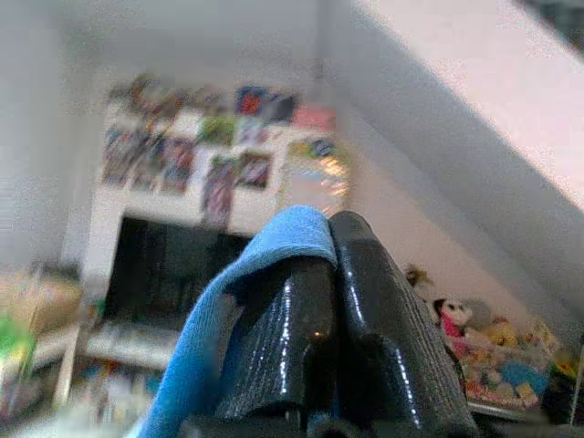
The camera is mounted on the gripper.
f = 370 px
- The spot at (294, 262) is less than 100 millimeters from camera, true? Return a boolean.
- True
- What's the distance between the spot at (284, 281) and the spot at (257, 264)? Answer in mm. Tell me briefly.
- The spot at (284, 281) and the spot at (257, 264) are 6 millimeters apart.
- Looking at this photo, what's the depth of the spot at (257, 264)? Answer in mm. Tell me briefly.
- The spot at (257, 264) lies at roughly 68 millimeters from the camera.
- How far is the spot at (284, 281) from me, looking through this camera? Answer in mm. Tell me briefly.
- The spot at (284, 281) has a depth from the camera of 65 millimeters.
